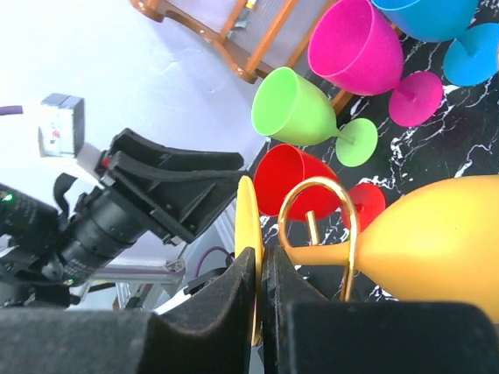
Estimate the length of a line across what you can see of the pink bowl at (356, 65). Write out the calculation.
Actual size ≈ 10.2 cm
Edge pixels: (318, 25), (402, 67)
Size in the image = √((402 − 318)² + (67 − 25)²) = 94 px
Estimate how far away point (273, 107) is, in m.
0.450
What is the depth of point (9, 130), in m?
0.526
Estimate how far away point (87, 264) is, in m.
0.312
